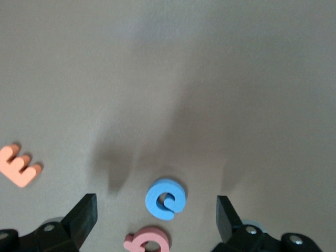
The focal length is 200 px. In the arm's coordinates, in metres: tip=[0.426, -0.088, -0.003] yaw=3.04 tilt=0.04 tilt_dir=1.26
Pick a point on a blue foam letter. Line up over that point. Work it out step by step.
Blue foam letter: pixel (165, 198)
Where the gripper would land: (156, 205)
Gap right in the picture: about 0.007 m
Gap up in the picture: about 0.006 m
Picture right, in the arm's axes = (cos(yaw), sin(yaw)) = (cos(3.04), sin(3.04)) = (-0.995, 0.101)
Picture up, in the arm's axes = (-sin(yaw), cos(yaw)) = (-0.101, -0.995)
Move = gap right * picture right + gap up * picture up = 0.007 * (-0.995, 0.101) + 0.006 * (-0.101, -0.995) = (-0.008, -0.005) m
New position = tip + move = (0.426, -0.088) + (-0.008, -0.005) = (0.418, -0.093) m
Distance to move = sqrt((-0.008)^2 + (-0.005)^2) = 0.009 m
Lined up before moving (within 0.02 m)? 0.009 < 0.02, so yes
